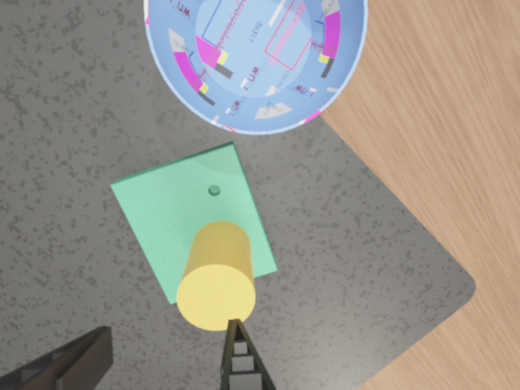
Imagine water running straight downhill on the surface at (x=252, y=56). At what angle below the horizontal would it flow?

~0°

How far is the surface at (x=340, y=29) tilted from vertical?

~23°

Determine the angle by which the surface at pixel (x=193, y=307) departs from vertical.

~90°

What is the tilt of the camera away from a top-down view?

~19°

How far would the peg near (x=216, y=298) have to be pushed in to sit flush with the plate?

~5cm

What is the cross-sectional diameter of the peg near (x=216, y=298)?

~3cm

